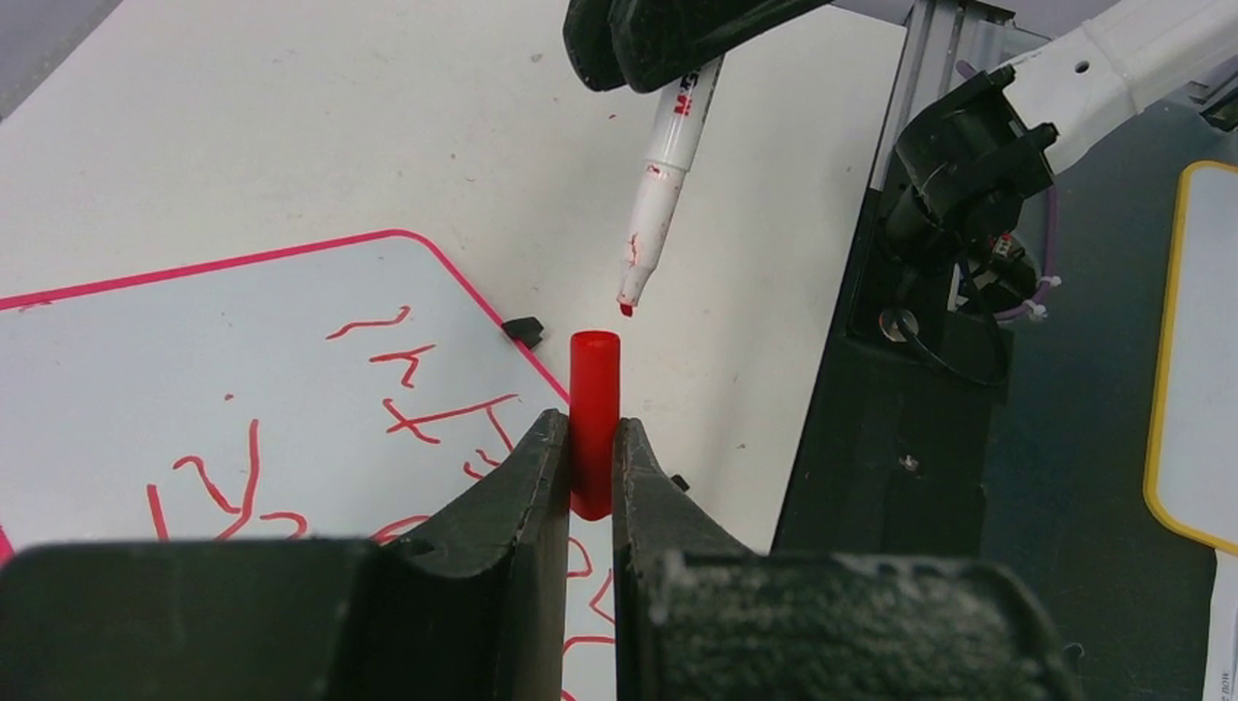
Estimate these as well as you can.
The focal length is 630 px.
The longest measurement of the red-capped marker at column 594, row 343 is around 4.1 cm.
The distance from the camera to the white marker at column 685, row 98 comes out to 11.7 cm.
